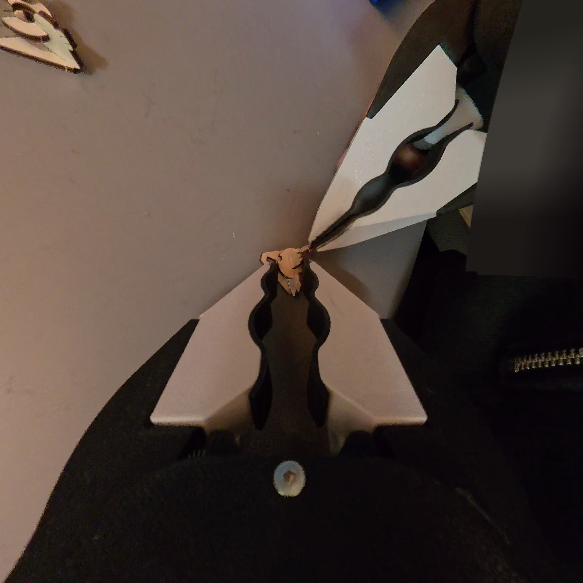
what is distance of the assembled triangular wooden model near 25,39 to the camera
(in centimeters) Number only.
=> 11.0
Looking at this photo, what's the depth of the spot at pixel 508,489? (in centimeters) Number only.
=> 5.1
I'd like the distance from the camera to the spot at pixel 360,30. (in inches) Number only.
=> 9.6
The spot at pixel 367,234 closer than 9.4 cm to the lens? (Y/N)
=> N
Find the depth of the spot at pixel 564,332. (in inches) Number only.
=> 5.4
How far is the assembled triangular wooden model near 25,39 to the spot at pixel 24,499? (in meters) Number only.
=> 0.174
